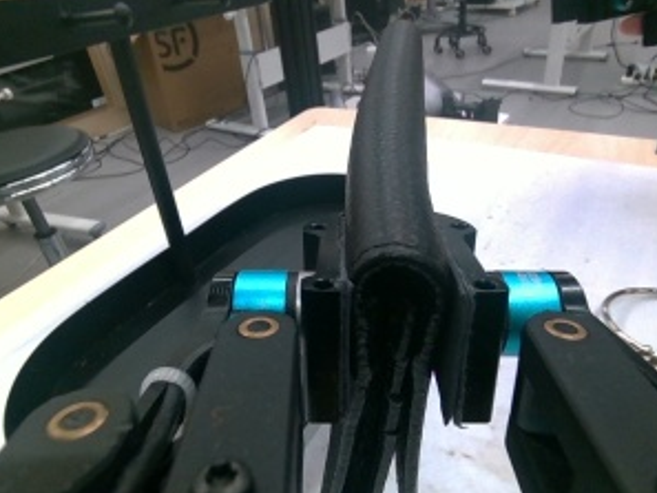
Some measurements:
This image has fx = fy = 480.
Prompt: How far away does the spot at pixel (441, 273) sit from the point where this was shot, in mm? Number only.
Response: 86

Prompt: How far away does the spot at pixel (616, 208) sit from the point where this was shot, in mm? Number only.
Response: 377

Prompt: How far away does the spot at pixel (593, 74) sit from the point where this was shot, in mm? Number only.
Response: 2605

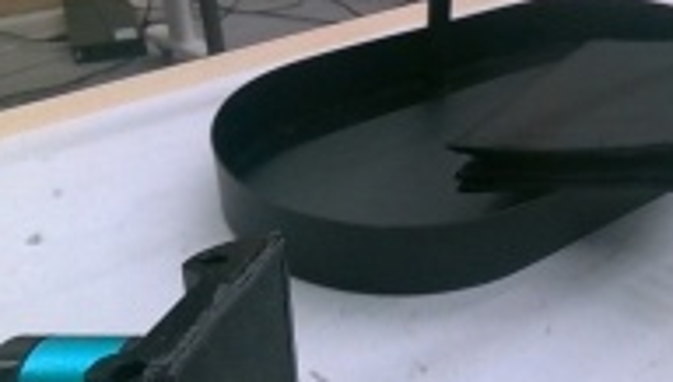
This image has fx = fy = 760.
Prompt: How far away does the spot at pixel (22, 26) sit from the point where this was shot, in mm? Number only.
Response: 2397

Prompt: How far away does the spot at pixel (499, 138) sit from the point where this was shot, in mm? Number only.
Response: 282

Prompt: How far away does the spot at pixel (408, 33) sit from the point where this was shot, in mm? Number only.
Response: 398

